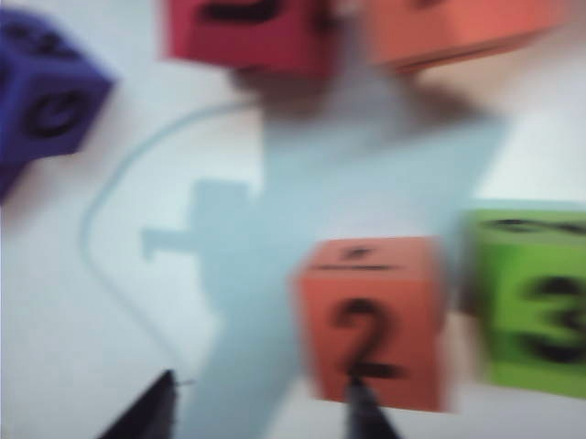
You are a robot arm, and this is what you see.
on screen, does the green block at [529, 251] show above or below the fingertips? In the camera image, the green block at [529, 251] is above the fingertips.
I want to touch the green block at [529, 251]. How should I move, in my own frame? About 7.8 cm right, 0.9 cm up and 4.3 cm forward.
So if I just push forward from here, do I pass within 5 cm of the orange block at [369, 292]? Yep
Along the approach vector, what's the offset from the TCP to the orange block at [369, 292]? Roughly 4.9 cm.
